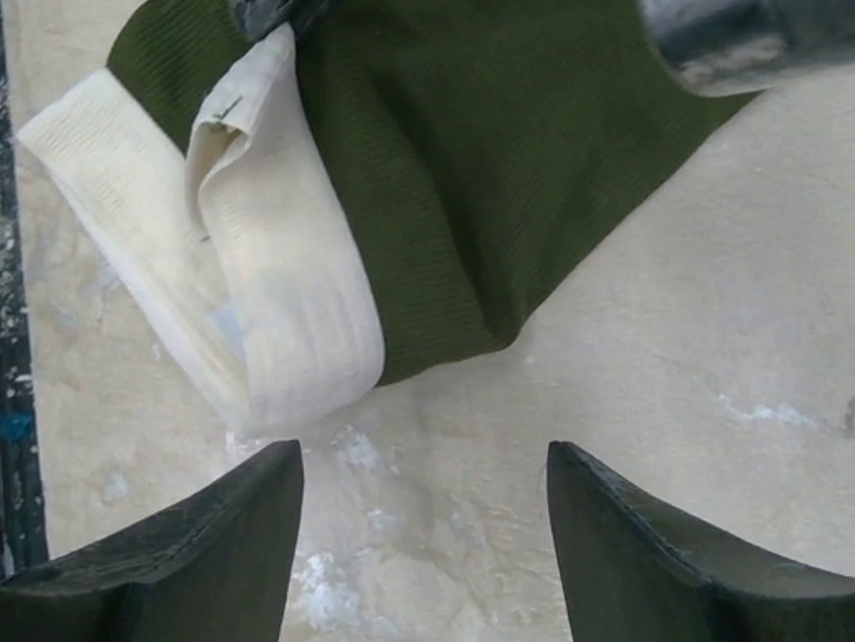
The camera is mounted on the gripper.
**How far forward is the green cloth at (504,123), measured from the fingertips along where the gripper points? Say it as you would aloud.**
Eleven centimetres.

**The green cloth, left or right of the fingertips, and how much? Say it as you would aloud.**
Right by three centimetres.

